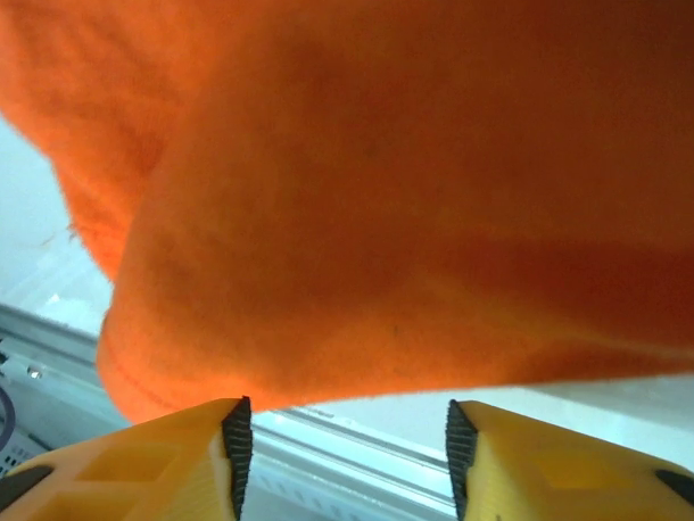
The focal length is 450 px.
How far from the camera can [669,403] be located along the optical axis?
0.082 m

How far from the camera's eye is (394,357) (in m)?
0.088

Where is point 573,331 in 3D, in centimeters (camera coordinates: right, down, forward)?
(3.8, 1.2, 7.4)

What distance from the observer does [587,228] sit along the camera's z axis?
65 millimetres

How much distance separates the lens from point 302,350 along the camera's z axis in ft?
0.312

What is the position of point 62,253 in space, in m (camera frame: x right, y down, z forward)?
(-0.094, -0.002, 0.146)

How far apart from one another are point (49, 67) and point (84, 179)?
0.069 ft

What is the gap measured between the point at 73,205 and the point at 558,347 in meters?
0.103

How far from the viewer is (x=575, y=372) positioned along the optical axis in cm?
7.9

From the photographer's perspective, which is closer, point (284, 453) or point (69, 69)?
point (69, 69)

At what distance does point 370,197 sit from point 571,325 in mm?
39

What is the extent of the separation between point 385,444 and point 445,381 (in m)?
0.073

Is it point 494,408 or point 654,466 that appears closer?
point 654,466

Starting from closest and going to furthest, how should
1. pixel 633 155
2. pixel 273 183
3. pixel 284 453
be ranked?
1. pixel 633 155
2. pixel 273 183
3. pixel 284 453

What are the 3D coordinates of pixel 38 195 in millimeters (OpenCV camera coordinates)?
(-87, -18, 124)

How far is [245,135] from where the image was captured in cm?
7.2

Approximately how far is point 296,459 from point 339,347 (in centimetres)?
13.2

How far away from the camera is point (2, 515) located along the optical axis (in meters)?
0.053

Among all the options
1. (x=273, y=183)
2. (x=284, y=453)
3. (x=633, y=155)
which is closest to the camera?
(x=633, y=155)

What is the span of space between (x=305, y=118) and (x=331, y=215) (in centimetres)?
1.7

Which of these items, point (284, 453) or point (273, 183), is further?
point (284, 453)

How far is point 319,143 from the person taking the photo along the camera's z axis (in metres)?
0.069

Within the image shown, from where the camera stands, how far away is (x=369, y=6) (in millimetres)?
55
